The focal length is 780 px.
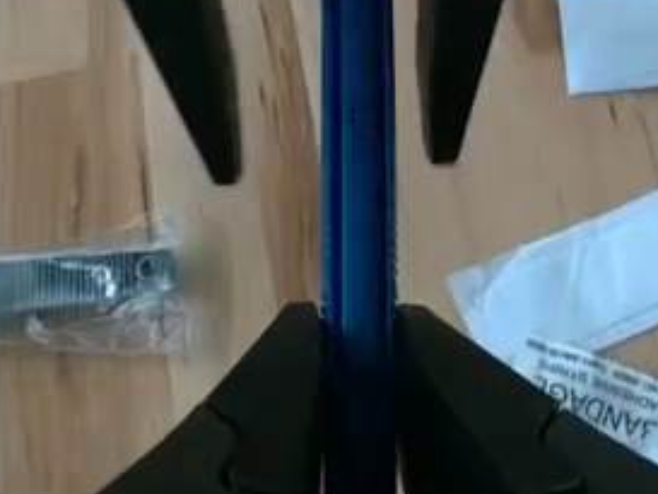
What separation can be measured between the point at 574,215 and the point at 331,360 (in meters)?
0.110

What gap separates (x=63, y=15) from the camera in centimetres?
21.8

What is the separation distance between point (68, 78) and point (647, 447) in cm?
17.0

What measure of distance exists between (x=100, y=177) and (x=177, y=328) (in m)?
0.047

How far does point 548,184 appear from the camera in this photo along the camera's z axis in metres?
0.190

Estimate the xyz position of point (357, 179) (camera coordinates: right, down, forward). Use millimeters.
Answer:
(4, -9, 101)

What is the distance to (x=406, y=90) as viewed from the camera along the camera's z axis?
0.201 m

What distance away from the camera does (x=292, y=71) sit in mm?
206

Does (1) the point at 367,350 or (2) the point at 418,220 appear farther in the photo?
(2) the point at 418,220

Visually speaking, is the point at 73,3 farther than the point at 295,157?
Yes

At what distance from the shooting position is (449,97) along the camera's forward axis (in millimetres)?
110

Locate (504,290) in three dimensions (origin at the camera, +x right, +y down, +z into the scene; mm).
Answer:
(40, 10, 182)

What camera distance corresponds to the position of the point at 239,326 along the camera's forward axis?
0.609 feet

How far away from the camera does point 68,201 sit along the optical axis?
0.656ft

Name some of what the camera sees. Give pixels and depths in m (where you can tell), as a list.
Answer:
- razor handle (355, 140): 0.102 m
- clear crinkled wrapper (8, 290)

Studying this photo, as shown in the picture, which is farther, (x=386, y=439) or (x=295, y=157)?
(x=295, y=157)

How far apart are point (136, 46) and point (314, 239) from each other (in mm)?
77

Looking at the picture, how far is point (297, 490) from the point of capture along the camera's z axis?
2.43 inches
